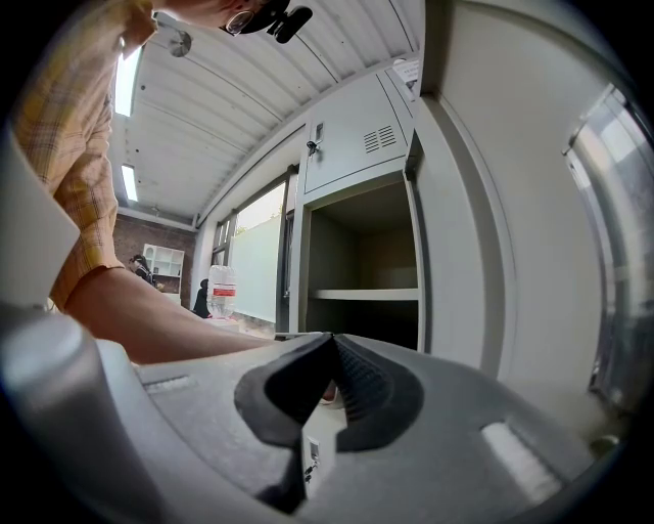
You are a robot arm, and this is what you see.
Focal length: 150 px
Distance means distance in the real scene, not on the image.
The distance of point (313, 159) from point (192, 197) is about 3.852 m.
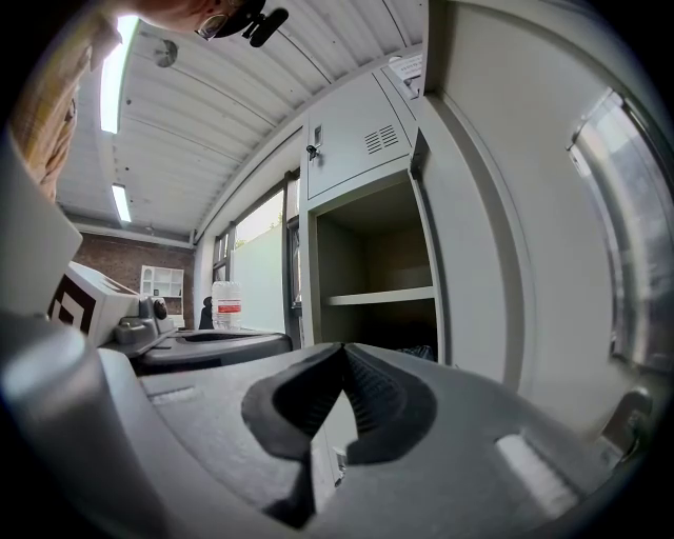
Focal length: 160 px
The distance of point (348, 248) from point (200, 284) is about 3.808 m.
